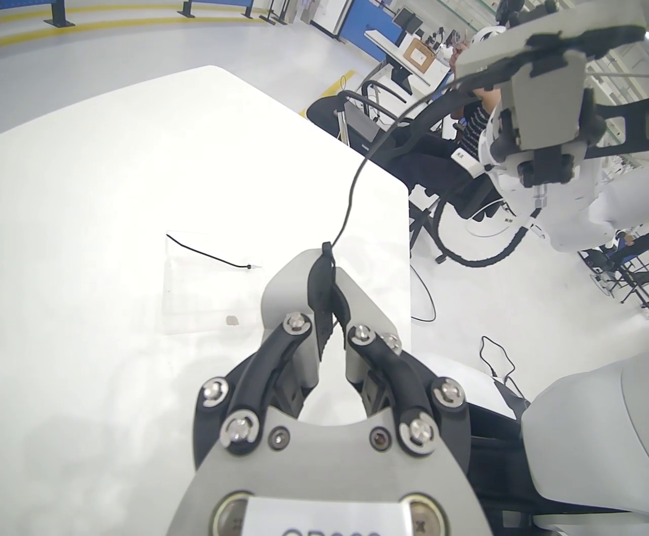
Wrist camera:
- Which has more distance from the camera: the surface at x=279, y=87 or the surface at x=274, y=389?
- The surface at x=279, y=87, I'd say.
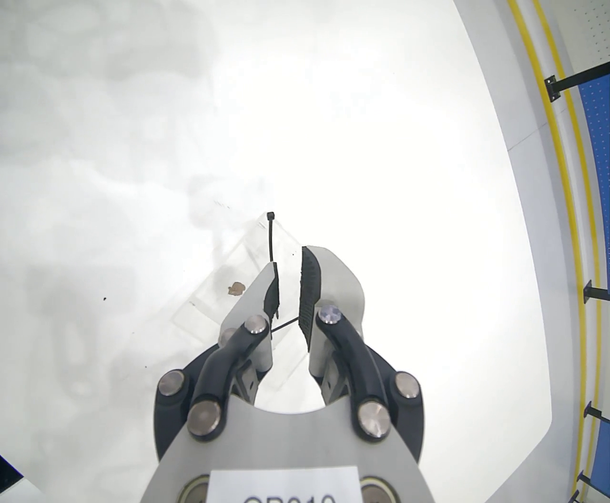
- Which has more distance from the camera: the surface at x=109, y=243 or the surface at x=496, y=167?
- The surface at x=496, y=167, I'd say.
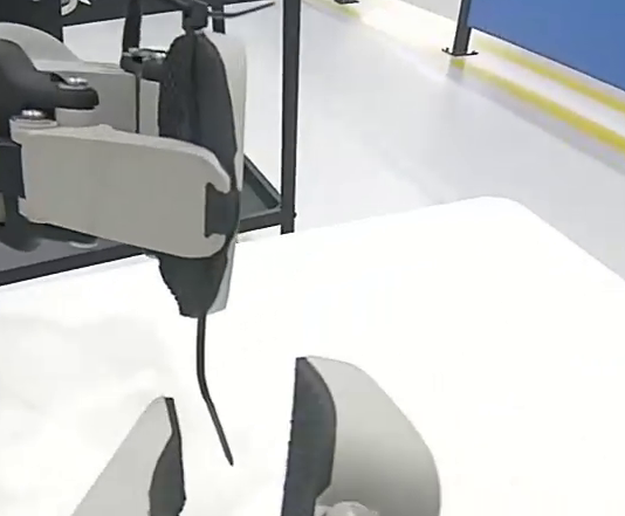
- Which has more distance from the camera: the surface at x=368, y=138 or the surface at x=451, y=404?
- The surface at x=368, y=138, I'd say.
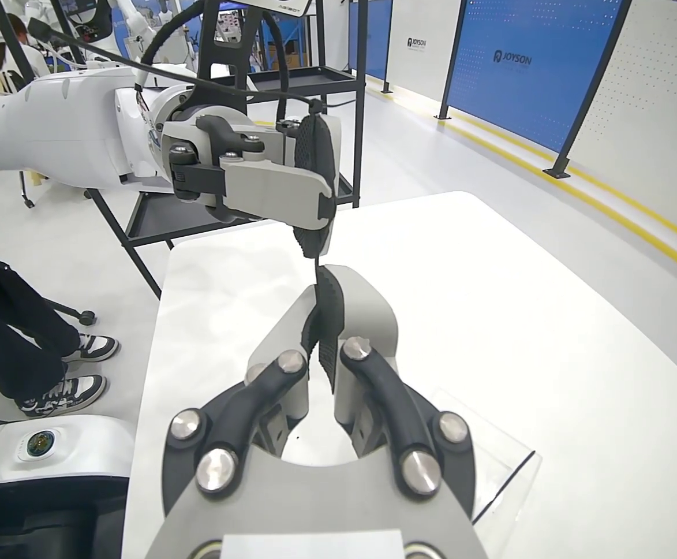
- Which has more distance from the camera: the surface at x=172, y=302 or the surface at x=393, y=122?
- The surface at x=393, y=122, I'd say.
